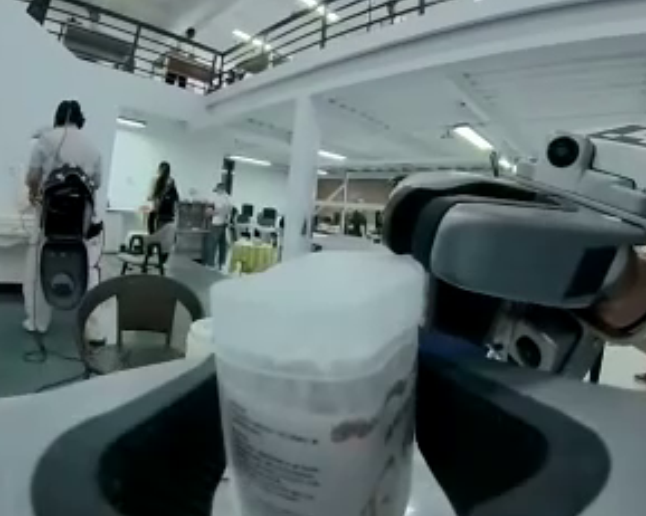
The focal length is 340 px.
(1) What's the distance to pixel <334, 50> from the camera position? Tell me briefly.
Solution: Roughly 3.14 m from the viewpoint.
(2) Any idea how far pixel <135, 258> is from pixel <334, 50>? Tell me briefly.
Solution: Around 2.93 m, point to point.
(3) At what distance from the camera does pixel <604, 72> appear? Tell me briefly.
Solution: Maybe 2.27 m.
(4) Is pixel <81, 41> nearer the camera than pixel <557, 10>, or is it the reverse? Tell me briefly.
Solution: Pixel <557, 10> is closer to the camera.
(5) Does pixel <86, 77> lie beyond 1.3 m of the camera?
Solution: Yes.
